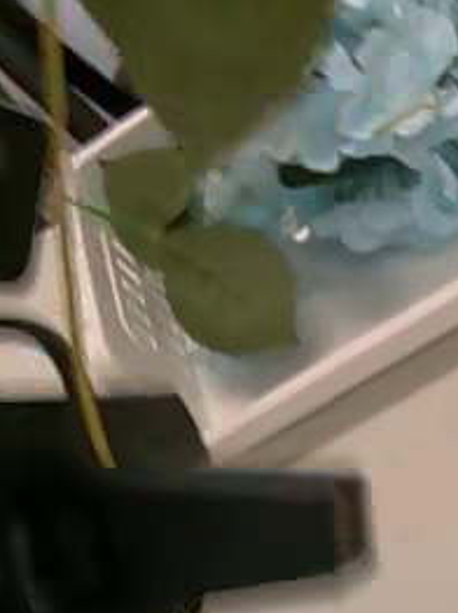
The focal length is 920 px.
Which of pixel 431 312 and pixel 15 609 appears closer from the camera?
pixel 15 609

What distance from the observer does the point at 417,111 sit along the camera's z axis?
568 millimetres

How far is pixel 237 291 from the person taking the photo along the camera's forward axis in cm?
61.8

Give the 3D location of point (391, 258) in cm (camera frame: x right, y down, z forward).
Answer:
(11.3, -3.2, 65.0)

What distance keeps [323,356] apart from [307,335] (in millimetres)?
27

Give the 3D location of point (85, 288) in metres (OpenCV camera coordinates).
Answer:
(-0.095, -0.010, 0.631)

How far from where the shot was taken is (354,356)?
568mm

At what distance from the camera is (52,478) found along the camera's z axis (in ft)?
0.585

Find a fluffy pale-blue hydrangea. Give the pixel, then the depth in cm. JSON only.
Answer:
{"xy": [405, 108], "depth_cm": 56.7}

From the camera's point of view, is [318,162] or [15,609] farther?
[318,162]

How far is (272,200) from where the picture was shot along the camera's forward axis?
0.661 metres

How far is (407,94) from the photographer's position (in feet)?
1.865

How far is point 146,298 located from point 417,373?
21.4 centimetres

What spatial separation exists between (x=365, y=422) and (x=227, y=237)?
15.5cm

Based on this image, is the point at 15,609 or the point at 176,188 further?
the point at 176,188

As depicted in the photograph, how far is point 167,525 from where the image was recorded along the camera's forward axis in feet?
0.564

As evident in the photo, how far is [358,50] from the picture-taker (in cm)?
56.7

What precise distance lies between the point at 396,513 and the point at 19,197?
1.191 ft
